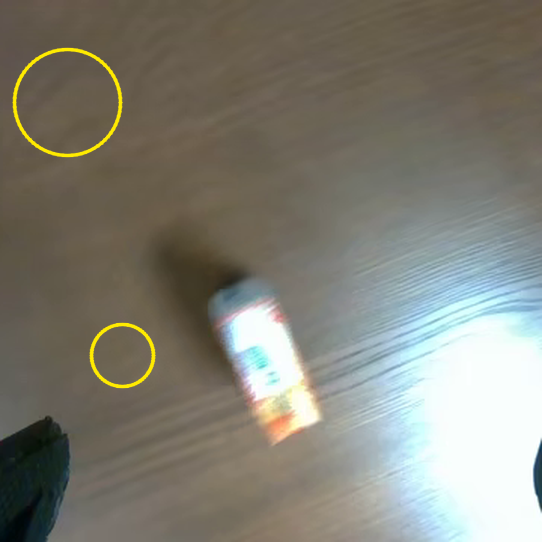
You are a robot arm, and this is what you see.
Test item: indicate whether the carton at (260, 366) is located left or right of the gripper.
left
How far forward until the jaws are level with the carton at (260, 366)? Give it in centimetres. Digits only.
12.2
